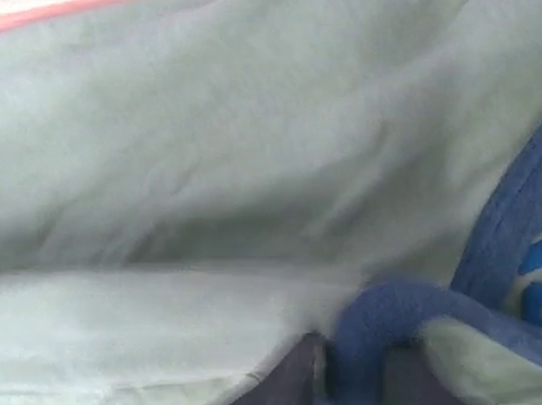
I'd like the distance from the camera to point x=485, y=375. 6.7 in
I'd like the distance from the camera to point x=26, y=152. 9.9 in
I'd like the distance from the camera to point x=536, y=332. 6.5 in
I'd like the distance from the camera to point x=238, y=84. 8.3 in
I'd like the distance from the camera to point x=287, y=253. 8.5 in
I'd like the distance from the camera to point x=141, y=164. 9.2 in
